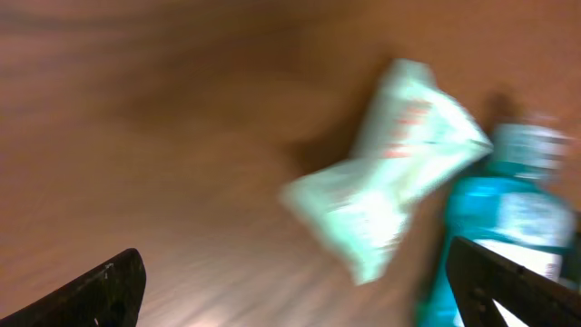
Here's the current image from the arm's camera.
How far away does the point at (153, 60) sit from the point where this was shot?
Answer:
Approx. 16.6 cm
Given 6.8 cm, is the point at (130, 74) nearer the camera than that?
Answer:
No
Is the point at (161, 209) set back farther from the camera than the point at (329, 49)?
Answer:
No
For this image, determine the depth of the point at (292, 262).
Answer:
Approx. 18.8 cm
Estimate how far from the lens the point at (233, 44) is.
Answer:
Approx. 17.7 cm
Range to the point at (378, 115)?
Answer:
Approx. 19.0 cm
